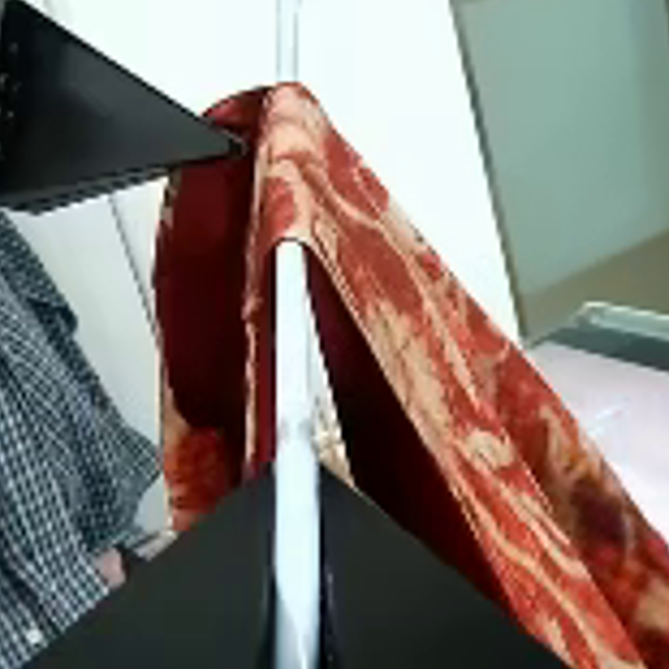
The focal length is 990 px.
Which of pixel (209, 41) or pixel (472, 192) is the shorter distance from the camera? pixel (209, 41)
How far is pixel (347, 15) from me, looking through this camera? 5.5 ft
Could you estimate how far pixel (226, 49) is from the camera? 5.0 ft
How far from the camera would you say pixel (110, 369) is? 5.5 ft
